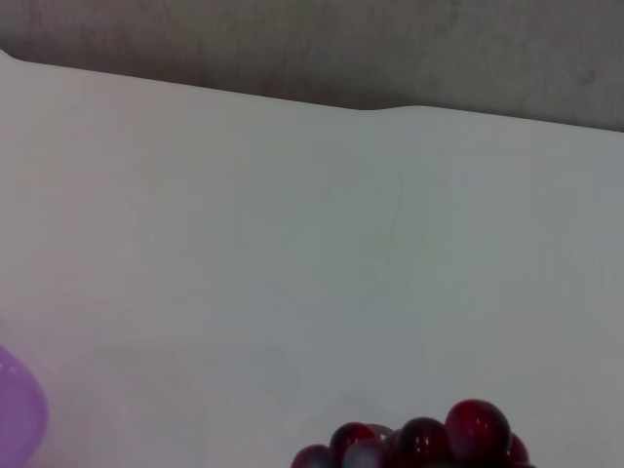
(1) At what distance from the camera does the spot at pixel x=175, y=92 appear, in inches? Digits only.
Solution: 20.0
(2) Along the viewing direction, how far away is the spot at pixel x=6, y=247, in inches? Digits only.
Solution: 13.2
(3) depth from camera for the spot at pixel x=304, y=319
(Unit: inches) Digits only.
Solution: 11.8
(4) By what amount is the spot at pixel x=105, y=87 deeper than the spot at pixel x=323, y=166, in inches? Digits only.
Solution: 3.4
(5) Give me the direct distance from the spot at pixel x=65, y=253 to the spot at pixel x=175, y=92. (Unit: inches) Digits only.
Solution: 8.6
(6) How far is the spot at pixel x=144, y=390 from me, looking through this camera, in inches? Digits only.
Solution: 10.3
